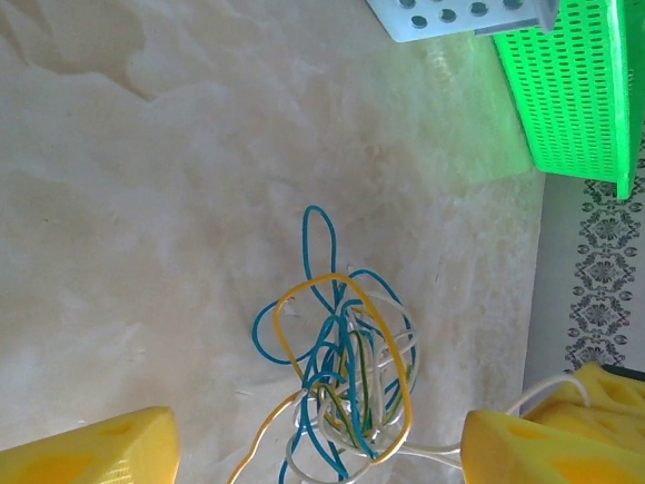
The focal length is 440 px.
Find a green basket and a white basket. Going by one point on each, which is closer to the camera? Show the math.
Green basket: at (579, 77), depth ≈ 35.1 cm
White basket: at (406, 19), depth ≈ 22.5 cm
Comparison: 22.5 < 35.1
Answer: white basket
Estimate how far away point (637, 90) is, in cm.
52.4
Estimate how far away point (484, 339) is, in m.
0.43
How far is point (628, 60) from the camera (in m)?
0.54
